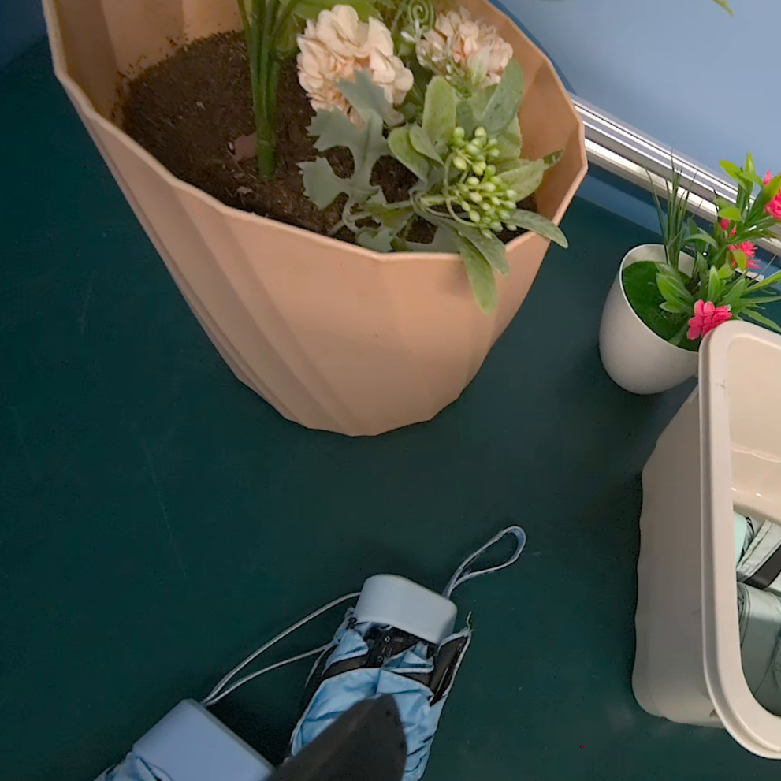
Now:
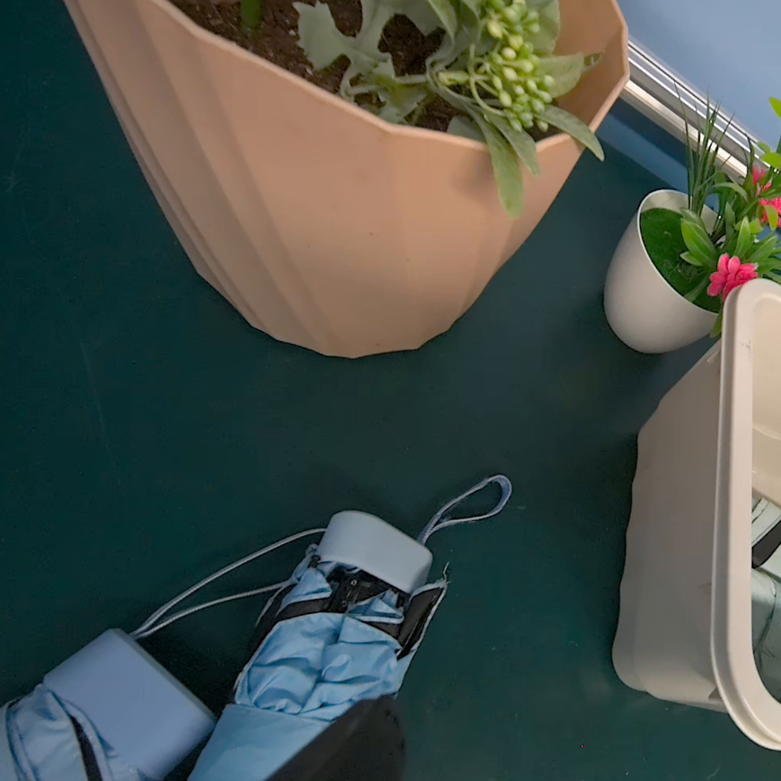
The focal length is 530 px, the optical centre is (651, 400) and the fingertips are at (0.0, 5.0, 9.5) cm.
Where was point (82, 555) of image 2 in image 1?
[157, 636]
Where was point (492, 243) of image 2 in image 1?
[481, 326]
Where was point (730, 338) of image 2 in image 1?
[706, 379]
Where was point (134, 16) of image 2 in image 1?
[177, 204]
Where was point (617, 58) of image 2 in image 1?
[576, 152]
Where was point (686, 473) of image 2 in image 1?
[680, 507]
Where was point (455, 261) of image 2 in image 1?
[451, 346]
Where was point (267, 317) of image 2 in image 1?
[298, 411]
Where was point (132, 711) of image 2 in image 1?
[207, 770]
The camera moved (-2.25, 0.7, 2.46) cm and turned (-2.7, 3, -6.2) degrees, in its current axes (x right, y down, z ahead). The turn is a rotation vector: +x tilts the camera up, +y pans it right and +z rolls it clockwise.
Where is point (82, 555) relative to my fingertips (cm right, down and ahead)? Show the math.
In image 1: (157, 636)
Lens distortion: small
Without the rotation = (157, 636) rotated by (2.7, -3, 6.2) degrees = (89, 561)
Shift in x = 89 - 82 = 7 px, too small to triangulate
Depth by eye ≈ 21.4 cm
Right of the camera ≈ -23.1 cm
Down from the camera ≈ 5.7 cm
Offset = (right, down, depth) - fingertips = (-23.1, 5.7, 21.4) - (0.0, 5.0, 9.5) = (-23.1, 0.7, 11.9) cm
Between the fingers? no
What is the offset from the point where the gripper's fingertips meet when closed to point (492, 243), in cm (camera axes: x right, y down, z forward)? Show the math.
In image 1: (481, 326)
Lens distortion: small, but non-square pixels can throw off triangulation
Depth by eye ≈ 21.9 cm
Right of the camera ≈ -6.6 cm
Down from the camera ≈ -6.1 cm
Offset = (right, down, depth) - fingertips = (-6.6, -6.1, 21.9) - (0.0, 5.0, 9.5) = (-6.6, -11.1, 12.4) cm
Between the fingers? no
